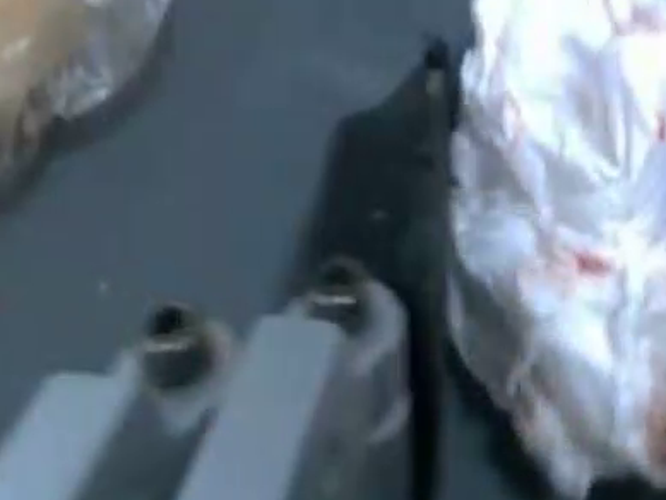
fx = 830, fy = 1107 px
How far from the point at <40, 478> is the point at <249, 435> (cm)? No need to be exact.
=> 2 cm
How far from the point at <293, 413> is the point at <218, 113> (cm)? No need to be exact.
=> 6 cm
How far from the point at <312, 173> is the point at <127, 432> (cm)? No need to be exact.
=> 5 cm
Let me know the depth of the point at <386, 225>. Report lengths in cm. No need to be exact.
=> 10 cm
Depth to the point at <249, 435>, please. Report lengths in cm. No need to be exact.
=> 8 cm
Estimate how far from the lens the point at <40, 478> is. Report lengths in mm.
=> 78 mm
